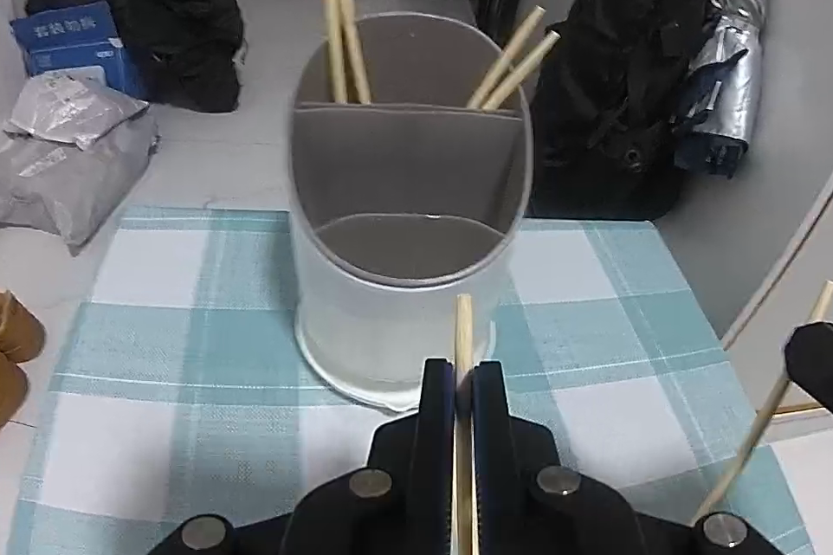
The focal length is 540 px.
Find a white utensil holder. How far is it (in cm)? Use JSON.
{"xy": [408, 228], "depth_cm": 22.9}
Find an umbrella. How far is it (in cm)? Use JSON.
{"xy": [729, 73], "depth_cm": 43.2}
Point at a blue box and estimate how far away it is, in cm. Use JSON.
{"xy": [75, 47], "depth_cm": 93.0}
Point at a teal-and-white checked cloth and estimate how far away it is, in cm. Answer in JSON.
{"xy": [183, 366], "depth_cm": 27.4}
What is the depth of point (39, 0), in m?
0.847
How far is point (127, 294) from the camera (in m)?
0.301
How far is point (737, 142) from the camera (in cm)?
44.1
